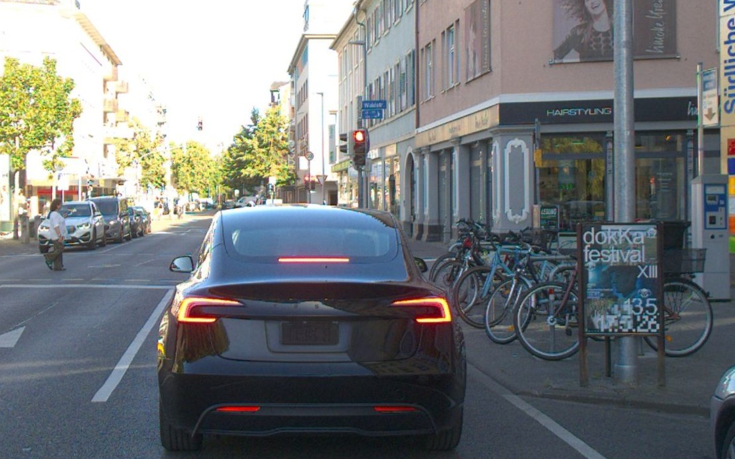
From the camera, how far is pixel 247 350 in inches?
227

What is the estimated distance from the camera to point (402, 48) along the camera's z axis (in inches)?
1713

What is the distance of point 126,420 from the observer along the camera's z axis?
7.41 m

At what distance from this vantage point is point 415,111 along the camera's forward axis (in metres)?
40.9

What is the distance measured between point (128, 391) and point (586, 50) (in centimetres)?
2107

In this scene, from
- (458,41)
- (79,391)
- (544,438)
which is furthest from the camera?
(458,41)

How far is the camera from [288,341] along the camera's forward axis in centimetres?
571

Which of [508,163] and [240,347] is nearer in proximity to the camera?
[240,347]

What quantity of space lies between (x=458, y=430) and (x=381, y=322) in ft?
3.13

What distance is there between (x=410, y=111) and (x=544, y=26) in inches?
573

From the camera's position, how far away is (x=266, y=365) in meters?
5.55

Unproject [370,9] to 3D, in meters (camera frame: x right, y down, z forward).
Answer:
(0.12, -10.60, 53.50)

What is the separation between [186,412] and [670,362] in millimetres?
4602

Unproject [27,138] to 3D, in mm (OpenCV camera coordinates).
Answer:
(-16954, -4305, 51720)

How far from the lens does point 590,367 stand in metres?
8.77

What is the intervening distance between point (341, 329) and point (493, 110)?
2324 cm

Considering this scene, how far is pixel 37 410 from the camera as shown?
7.61 meters

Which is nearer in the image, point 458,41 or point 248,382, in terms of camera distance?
point 248,382

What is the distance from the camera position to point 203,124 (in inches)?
2517

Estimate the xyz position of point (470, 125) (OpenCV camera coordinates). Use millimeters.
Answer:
(2961, -2867, 31018)

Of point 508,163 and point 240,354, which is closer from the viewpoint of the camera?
point 240,354

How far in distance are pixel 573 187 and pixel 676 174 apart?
21.5ft

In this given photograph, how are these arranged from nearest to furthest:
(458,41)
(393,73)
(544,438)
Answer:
(544,438)
(458,41)
(393,73)
